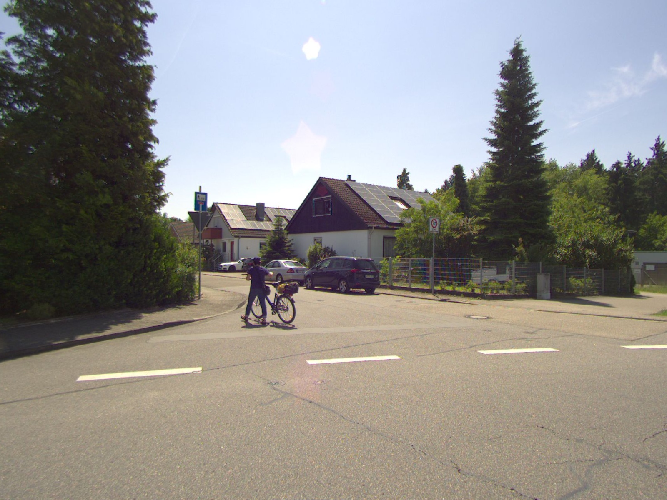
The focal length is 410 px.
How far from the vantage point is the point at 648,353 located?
22.7 ft

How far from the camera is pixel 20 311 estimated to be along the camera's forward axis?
8.49m

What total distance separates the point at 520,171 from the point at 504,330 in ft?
55.8

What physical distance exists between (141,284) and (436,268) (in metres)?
18.8

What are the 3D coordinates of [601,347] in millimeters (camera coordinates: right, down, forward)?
(4741, 1658, 7393)

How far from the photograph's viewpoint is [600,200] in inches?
2856

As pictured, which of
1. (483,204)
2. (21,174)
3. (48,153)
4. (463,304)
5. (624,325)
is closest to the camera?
(21,174)

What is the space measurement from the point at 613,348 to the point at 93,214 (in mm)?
10922

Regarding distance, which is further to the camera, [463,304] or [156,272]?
[463,304]

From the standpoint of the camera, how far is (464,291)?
17683 mm

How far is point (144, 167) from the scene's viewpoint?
9.82 metres

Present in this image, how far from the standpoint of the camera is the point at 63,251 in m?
8.88

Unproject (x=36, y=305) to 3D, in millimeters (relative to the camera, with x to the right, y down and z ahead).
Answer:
(-6135, 1095, 8296)

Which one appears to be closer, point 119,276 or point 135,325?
point 135,325

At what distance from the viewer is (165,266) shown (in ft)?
37.8

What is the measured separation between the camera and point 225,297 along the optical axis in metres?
13.8

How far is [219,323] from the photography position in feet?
30.1

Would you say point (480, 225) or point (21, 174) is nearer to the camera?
point (21, 174)

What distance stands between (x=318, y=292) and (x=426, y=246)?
1028 cm

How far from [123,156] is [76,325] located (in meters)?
4.29

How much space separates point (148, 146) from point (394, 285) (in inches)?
534

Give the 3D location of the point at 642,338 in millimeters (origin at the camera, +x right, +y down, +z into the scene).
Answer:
(6085, 1686, 8277)

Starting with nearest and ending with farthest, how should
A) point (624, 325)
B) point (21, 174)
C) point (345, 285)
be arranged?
1. point (21, 174)
2. point (624, 325)
3. point (345, 285)
